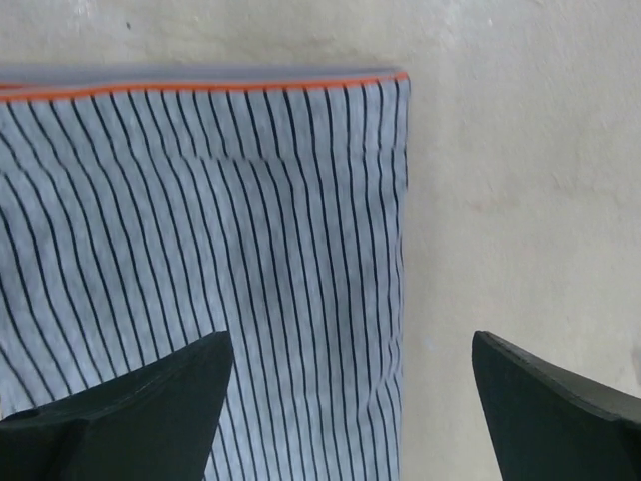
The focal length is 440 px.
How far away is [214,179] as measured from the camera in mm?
179

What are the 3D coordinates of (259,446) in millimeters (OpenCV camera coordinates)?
(-29, 101, 214)

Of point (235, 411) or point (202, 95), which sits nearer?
point (202, 95)

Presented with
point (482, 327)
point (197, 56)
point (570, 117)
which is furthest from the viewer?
point (482, 327)

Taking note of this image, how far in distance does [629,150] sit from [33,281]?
0.884ft

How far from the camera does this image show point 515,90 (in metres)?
0.183

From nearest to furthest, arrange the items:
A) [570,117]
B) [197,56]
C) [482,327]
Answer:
[197,56], [570,117], [482,327]

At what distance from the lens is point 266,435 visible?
21.3 centimetres

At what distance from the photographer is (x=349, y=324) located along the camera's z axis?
20.1cm

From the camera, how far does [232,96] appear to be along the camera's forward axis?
0.170 meters

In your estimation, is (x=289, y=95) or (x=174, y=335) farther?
(x=174, y=335)

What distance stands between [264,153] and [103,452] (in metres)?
0.125

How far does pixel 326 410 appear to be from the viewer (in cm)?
21.2

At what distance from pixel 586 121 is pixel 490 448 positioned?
6.99 inches

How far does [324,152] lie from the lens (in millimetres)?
179

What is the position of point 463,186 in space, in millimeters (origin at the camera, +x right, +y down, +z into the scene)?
(64, -24, 191)

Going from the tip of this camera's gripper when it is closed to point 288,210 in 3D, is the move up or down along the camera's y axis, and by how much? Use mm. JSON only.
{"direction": "up", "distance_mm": 50}

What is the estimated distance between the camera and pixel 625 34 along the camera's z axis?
0.183 m

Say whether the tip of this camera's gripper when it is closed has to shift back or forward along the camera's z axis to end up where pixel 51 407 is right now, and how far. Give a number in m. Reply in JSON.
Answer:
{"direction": "back", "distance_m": 0.059}

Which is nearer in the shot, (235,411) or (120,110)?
(120,110)

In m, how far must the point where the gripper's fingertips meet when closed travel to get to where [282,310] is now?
0.058

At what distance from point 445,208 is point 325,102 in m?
0.071

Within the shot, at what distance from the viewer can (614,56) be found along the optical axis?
184 mm

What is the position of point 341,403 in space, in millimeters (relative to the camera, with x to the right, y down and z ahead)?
(10, 80, 211)

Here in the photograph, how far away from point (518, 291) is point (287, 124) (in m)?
0.136

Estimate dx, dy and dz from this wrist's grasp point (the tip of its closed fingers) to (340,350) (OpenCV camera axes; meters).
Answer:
(-0.001, 0.014, 0.059)

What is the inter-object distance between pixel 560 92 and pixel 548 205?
51 millimetres
